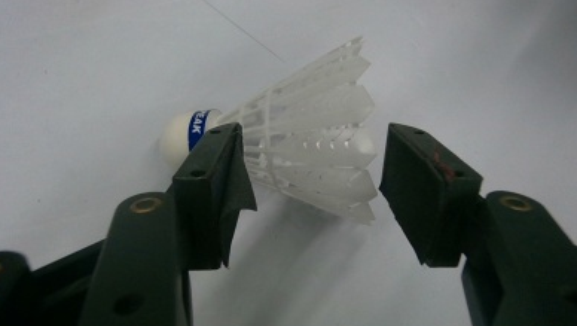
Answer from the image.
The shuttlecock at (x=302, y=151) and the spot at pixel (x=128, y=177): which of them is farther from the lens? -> The spot at pixel (x=128, y=177), it's more distant.
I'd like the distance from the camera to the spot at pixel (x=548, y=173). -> The depth is 149 mm.
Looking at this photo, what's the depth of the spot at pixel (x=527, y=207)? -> 68 mm or so.
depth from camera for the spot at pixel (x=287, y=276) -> Maybe 129 mm.
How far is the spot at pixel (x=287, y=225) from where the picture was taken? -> About 134 mm from the camera.
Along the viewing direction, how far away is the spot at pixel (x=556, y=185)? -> Approximately 148 mm.
